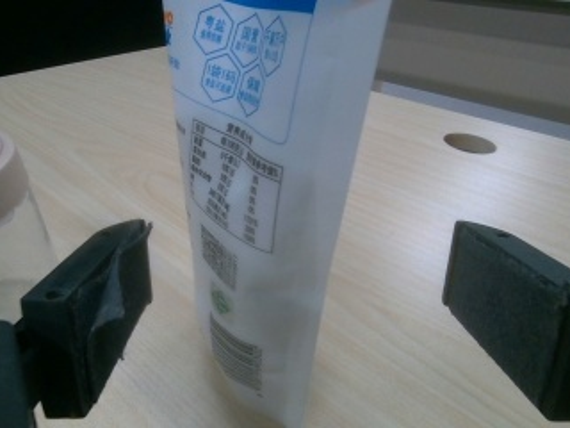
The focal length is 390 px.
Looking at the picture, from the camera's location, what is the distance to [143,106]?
429 millimetres

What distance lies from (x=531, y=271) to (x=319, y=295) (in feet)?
0.19

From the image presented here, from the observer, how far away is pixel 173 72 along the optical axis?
0.12 metres

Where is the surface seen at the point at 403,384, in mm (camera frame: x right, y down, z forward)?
(52, 75, 173)

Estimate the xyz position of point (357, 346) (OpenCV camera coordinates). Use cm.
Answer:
(3.4, 6.3, 18.7)

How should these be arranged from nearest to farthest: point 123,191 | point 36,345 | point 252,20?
point 36,345 < point 252,20 < point 123,191

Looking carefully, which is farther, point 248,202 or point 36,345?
point 248,202

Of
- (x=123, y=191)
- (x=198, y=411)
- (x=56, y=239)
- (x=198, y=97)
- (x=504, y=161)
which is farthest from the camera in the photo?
(x=504, y=161)

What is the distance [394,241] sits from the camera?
0.25m

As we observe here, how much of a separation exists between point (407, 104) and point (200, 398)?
38.6 cm

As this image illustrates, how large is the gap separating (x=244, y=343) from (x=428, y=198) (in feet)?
0.68

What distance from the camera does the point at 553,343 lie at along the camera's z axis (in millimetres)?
70

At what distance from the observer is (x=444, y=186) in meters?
0.31

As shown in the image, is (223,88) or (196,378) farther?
(196,378)

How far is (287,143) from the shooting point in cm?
9.3

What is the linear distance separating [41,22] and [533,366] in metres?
0.92

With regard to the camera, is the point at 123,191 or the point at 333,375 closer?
the point at 333,375

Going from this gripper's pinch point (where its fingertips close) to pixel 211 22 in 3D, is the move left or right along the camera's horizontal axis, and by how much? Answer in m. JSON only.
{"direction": "left", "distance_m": 0.021}

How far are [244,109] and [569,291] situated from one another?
0.08 metres

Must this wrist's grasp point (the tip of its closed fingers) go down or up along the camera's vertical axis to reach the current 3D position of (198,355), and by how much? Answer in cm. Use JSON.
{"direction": "down", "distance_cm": 6.0}

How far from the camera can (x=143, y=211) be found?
0.886 ft

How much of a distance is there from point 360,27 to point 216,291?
0.09 metres

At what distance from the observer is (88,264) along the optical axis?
7.1 centimetres

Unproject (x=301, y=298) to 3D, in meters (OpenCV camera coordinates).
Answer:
(0.005, 0.025, 0.115)

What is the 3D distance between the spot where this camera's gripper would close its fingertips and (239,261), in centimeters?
1.7

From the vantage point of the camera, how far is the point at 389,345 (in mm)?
189

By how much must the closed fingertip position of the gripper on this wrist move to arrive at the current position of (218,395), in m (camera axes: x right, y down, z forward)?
(-0.031, 0.071, 0.052)
